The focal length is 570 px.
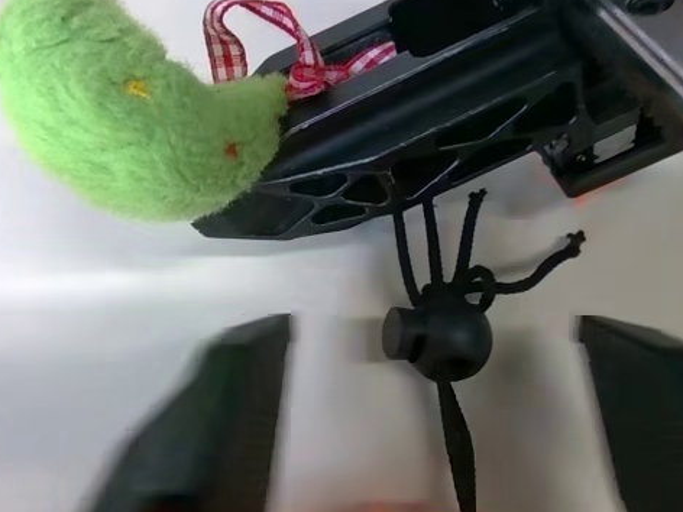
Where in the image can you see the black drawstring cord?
[452,444]

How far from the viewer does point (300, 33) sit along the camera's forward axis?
10.8 centimetres

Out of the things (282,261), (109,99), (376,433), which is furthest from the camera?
(282,261)

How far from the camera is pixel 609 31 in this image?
8.4 centimetres

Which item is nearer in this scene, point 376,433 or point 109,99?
point 109,99

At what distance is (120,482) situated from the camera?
0.212 feet

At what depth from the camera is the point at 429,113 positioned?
0.321ft

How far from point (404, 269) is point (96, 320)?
0.065 meters

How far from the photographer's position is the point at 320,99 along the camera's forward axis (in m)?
0.103

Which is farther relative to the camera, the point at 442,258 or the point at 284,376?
the point at 442,258

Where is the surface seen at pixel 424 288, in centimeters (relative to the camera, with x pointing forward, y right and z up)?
(11.3, 1.7, -0.7)

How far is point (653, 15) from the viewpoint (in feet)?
0.267

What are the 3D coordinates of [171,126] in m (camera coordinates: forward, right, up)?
(0.086, -0.025, 0.019)

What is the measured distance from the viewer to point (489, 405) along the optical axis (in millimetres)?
107

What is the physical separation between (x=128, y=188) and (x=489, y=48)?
62 mm

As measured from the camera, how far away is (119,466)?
6.7 cm

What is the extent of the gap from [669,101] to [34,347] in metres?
0.120
